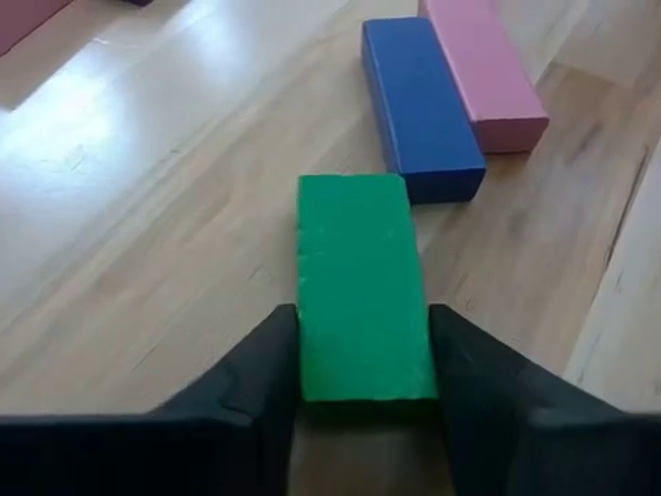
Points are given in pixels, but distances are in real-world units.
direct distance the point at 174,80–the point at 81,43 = 48 millimeters
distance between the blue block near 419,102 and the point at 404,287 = 60 millimeters
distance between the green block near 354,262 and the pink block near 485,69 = 78 millimeters
